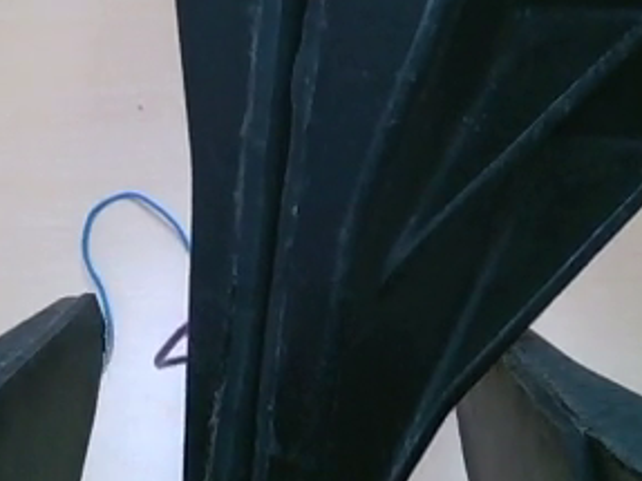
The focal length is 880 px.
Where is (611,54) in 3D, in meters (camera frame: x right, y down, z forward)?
(0.032, -0.020, 0.096)

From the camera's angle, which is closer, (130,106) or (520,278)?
(520,278)

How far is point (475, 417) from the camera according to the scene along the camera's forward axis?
0.434ft

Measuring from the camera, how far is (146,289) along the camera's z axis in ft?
1.23

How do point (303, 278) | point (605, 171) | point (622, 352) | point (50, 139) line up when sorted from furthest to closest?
1. point (50, 139)
2. point (622, 352)
3. point (605, 171)
4. point (303, 278)

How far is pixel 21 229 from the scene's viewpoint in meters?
0.39

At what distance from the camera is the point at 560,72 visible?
3.72 inches

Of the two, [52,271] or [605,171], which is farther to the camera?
[52,271]

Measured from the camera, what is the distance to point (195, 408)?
0.298 feet

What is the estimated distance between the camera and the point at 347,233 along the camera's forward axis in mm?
79

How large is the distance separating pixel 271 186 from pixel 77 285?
31.0 centimetres

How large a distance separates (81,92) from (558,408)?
0.38 metres

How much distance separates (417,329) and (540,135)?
1.06 inches

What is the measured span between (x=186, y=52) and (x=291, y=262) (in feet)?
0.08

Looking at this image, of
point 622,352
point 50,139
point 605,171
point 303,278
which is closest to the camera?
point 303,278

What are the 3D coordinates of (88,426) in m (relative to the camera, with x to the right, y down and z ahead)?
(-0.038, 0.030, 0.143)

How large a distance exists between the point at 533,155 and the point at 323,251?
0.03 metres

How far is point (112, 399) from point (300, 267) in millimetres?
287

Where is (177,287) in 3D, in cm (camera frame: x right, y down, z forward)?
(-6.2, 2.0, 37.7)

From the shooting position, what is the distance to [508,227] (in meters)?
0.10

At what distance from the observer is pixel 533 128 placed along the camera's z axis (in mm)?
94

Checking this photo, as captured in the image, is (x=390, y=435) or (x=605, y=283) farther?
(x=605, y=283)

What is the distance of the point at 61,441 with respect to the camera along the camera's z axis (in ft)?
0.42
